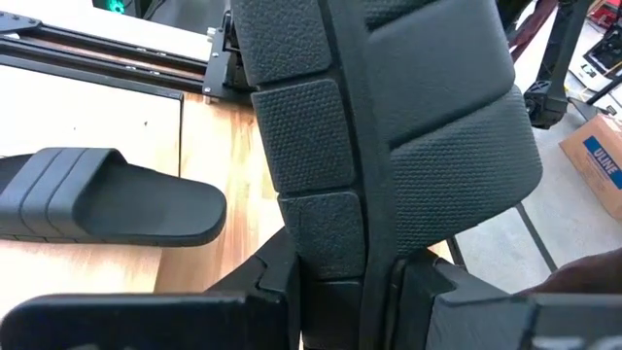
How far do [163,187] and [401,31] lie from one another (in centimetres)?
34.0

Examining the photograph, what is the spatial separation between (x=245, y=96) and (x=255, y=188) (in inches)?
7.43

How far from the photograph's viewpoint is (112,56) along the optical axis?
1.772ft

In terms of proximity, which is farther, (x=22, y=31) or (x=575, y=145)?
(x=575, y=145)

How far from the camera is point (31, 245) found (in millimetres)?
301

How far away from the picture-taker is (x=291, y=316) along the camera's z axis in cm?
6.9

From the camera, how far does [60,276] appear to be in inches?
11.52

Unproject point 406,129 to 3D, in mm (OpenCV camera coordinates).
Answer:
(21, -11, 72)

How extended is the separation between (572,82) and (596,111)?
688 millimetres

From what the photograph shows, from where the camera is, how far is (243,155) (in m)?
0.514

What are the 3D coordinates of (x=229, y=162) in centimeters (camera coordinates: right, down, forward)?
(-13.1, -2.4, 49.6)

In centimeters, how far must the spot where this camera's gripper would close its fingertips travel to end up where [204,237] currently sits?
25.4

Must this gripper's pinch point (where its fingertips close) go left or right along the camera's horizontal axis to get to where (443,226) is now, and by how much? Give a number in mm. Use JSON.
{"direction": "right", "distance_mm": 22}

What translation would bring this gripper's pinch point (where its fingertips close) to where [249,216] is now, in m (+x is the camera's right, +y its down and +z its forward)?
(-0.101, 0.035, 0.340)

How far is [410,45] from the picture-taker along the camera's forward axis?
68mm

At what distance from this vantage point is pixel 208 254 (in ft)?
1.304

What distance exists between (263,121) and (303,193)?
0.064ft

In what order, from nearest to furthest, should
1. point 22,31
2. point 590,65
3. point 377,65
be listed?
point 377,65 < point 22,31 < point 590,65

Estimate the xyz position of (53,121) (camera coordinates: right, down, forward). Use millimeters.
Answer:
(-368, -81, 442)

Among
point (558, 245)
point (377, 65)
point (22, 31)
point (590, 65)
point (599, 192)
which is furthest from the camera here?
point (590, 65)

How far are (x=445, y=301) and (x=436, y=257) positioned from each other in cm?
1.9

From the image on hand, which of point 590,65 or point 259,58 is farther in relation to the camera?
point 590,65

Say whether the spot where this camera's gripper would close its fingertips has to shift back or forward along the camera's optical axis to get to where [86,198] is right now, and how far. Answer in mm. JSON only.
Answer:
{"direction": "forward", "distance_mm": 185}

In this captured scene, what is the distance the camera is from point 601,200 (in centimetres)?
247.1

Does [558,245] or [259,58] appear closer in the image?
[259,58]

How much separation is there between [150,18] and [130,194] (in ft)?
6.216

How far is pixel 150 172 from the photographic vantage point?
356 mm
